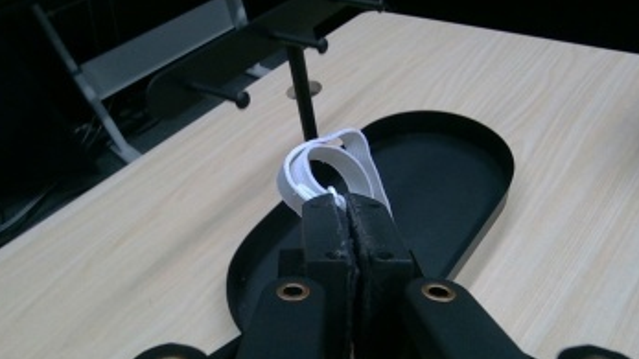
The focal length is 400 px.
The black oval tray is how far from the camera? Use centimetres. 39.1 centimeters
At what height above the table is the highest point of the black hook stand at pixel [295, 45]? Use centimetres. 18.8 centimeters
